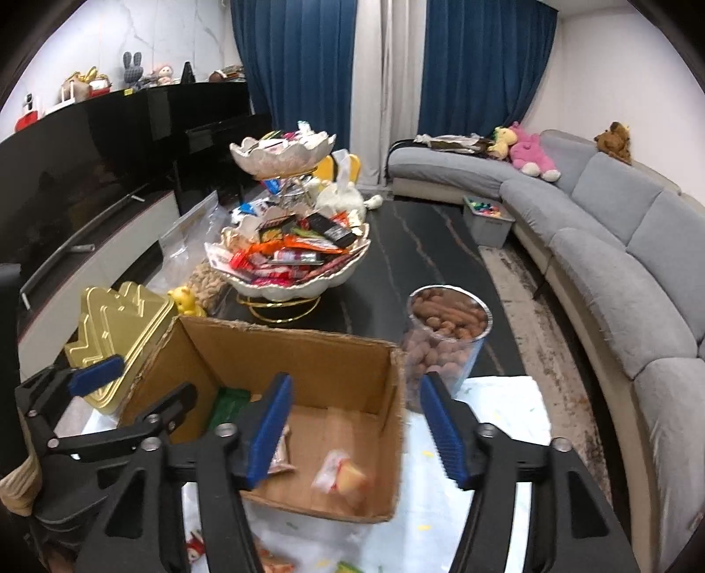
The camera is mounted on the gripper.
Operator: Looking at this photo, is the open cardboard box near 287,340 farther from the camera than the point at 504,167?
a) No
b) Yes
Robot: a)
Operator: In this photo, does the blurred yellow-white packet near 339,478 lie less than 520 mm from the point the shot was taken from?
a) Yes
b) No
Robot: a)
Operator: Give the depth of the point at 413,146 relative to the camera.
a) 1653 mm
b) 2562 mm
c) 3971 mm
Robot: a)
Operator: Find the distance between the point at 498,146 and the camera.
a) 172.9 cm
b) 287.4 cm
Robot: a)
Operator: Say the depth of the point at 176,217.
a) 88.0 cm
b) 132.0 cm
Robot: b)
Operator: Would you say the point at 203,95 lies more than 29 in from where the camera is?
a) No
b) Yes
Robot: b)
